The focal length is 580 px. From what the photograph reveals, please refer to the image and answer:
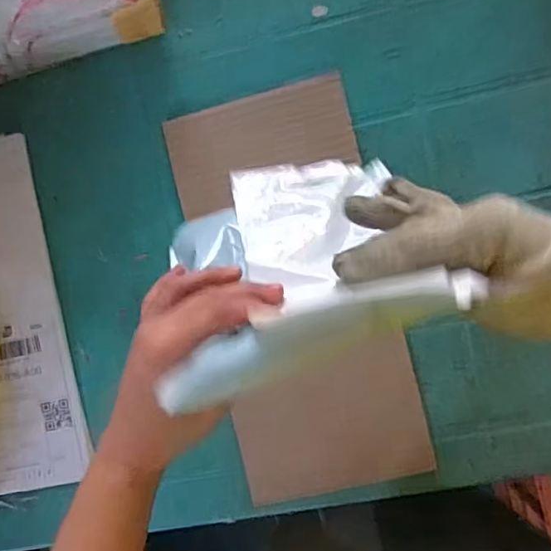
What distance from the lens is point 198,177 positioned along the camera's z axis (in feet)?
1.620

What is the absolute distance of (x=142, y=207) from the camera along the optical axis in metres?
0.503

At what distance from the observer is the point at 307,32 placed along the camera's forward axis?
49.2 cm

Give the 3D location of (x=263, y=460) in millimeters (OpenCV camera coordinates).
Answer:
(-14, 156, 480)

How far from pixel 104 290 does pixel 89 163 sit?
0.112 metres

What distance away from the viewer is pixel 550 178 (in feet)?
1.576

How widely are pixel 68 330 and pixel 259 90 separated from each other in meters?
0.262

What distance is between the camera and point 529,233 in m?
0.301

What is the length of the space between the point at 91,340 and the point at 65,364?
31mm

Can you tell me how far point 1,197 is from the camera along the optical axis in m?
0.497

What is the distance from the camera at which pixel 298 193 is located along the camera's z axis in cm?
41.2

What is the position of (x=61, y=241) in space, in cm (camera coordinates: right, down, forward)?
(-19.2, -2.8, 49.9)

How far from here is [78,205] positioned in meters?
0.503

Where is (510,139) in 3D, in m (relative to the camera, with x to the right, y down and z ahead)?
(0.182, -0.106, 0.493)

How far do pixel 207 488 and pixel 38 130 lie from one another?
343mm

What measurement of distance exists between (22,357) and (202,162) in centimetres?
23.0

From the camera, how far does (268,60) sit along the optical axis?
50.0cm
